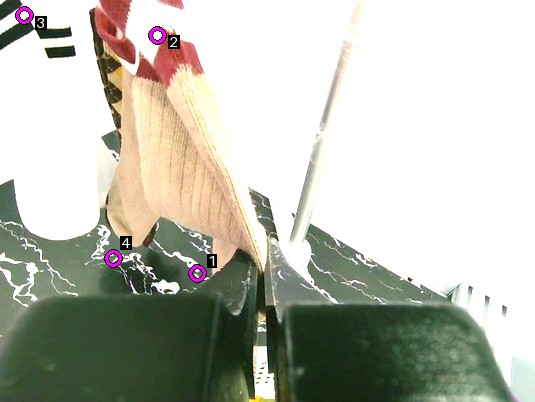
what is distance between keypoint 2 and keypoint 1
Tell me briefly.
Somewhere around 17.8 in.
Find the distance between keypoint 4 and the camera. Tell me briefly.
Approximately 19.5 in.
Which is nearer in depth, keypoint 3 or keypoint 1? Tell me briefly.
Closer: keypoint 3
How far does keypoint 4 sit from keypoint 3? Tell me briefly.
Looks like 13.3 in.
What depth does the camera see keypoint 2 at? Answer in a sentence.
Keypoint 2 sits about 3.3 in away.
